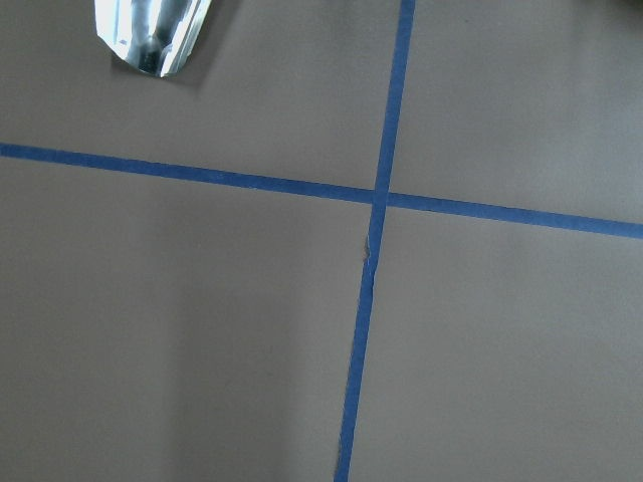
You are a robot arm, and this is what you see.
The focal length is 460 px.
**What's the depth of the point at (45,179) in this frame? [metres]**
0.348 m.

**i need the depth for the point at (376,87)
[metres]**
0.333 m.

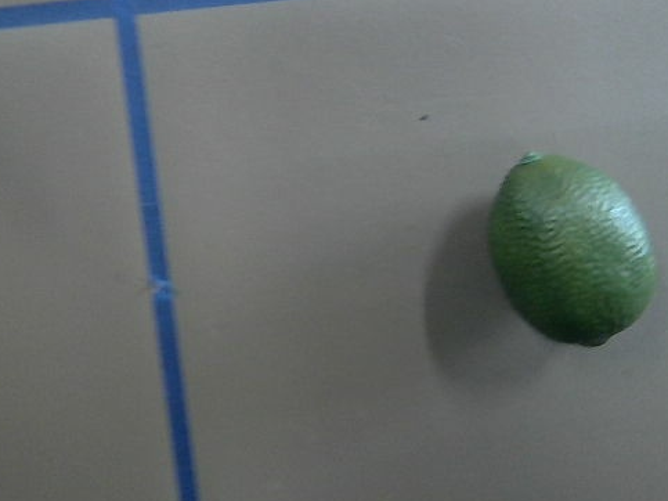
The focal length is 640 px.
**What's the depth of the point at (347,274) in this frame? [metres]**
0.320 m.

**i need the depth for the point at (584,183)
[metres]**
0.275 m.

